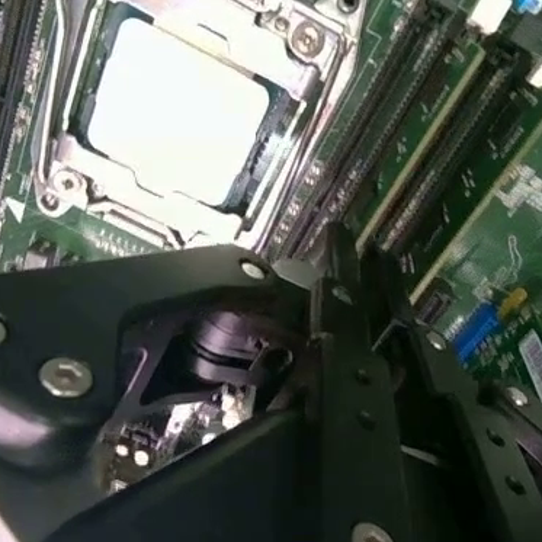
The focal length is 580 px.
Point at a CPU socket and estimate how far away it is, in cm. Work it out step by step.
Location: (201, 80)
Edges: (46, 74), (327, 124)
Size in pixels = √((327 − 46)² + (124 − 74)²) = 285 px
Real size ≈ 7.9 cm
Depth = focal length × real size ÷ size in pixels = 580 × 7.9 ÷ 285 = 16.1 cm
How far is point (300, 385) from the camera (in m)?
0.10
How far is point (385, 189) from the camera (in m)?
0.16
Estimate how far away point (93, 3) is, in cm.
14.7
